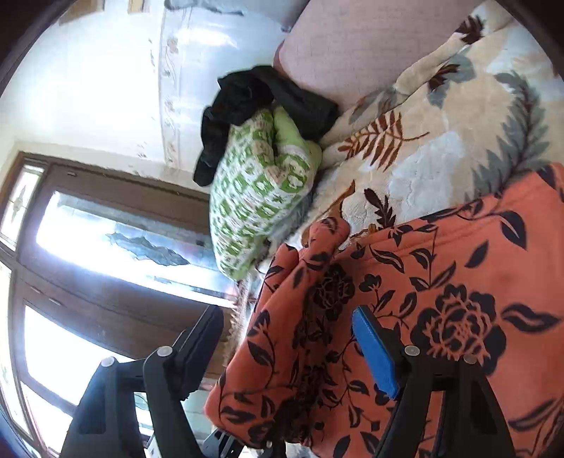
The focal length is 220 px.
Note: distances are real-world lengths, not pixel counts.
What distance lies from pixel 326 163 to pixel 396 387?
1.273 ft

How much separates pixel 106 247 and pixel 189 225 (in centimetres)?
51.5

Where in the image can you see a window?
[106,247]

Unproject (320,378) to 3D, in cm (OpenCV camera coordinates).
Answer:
(4.0, 15.2, 21.8)

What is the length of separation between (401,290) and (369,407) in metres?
0.111

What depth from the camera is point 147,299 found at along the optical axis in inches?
36.16

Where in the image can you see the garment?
(441,317)

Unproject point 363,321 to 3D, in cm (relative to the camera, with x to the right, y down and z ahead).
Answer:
(4.0, 3.8, 10.2)

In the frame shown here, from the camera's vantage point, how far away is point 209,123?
471mm

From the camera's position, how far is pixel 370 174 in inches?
10.71

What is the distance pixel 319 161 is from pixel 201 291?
0.941 metres

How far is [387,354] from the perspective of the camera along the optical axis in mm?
72

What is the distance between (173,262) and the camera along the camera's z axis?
103.6 centimetres

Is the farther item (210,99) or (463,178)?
(210,99)

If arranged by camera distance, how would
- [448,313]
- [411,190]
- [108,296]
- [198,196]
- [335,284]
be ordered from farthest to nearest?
[198,196], [108,296], [335,284], [411,190], [448,313]

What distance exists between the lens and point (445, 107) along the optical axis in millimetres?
150

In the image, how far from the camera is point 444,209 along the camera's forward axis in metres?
0.157

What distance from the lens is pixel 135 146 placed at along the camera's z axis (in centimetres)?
89.3

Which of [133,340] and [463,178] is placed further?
[133,340]
